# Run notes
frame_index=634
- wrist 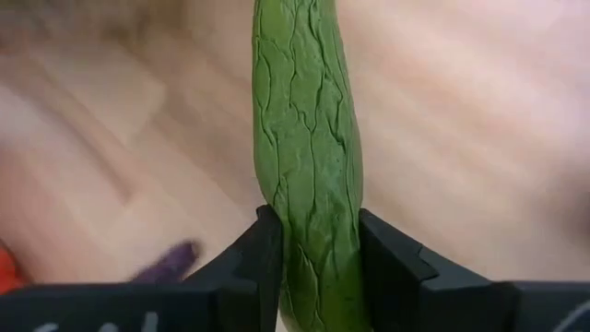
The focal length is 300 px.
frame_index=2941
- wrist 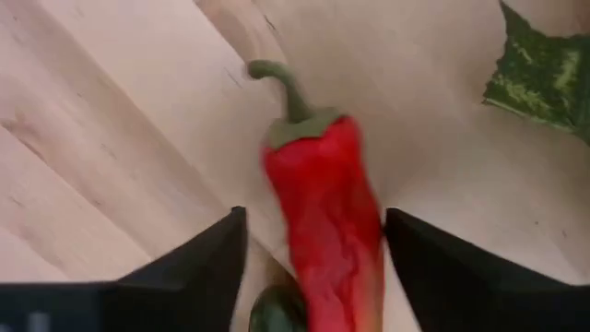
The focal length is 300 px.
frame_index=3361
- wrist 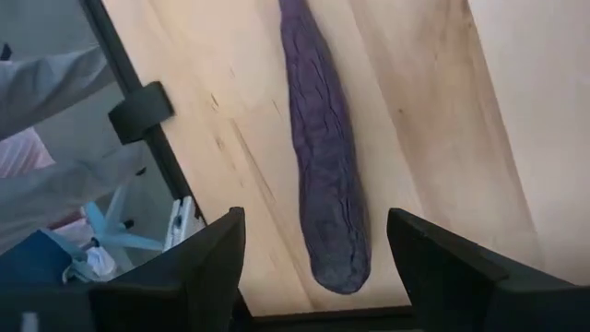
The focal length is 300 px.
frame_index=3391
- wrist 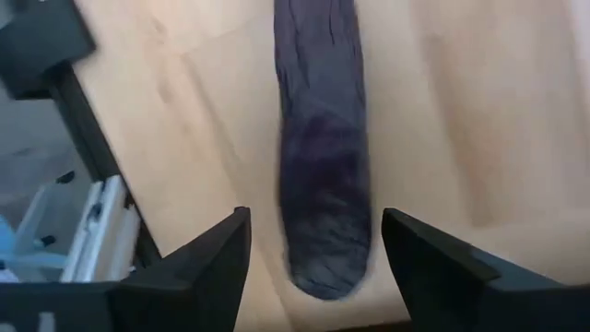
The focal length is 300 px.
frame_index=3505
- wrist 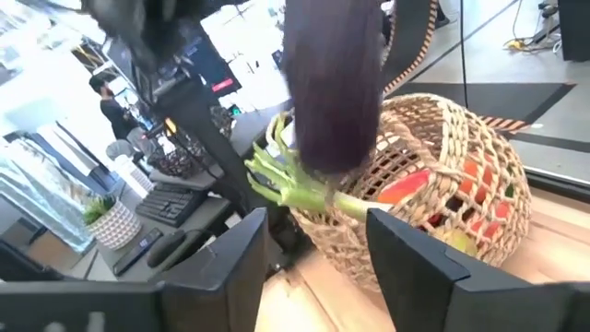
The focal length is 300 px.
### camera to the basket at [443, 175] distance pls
Estimated at 31.4 cm.

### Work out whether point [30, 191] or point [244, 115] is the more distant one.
My answer is point [30, 191].

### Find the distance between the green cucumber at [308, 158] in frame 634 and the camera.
That's 9.6 cm.

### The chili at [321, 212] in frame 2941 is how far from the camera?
Roughly 8.6 cm.

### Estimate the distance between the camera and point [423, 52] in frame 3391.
Around 11.0 cm.

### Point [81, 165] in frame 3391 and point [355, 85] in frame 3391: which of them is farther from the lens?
Point [81, 165] in frame 3391 is more distant.

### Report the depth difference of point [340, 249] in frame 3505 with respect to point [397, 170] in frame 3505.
Just about -25.1 cm.

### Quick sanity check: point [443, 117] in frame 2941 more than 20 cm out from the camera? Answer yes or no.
no

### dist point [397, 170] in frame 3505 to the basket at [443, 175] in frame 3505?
They're about 33.1 cm apart.

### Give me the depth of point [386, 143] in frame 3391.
That's 12.2 cm.

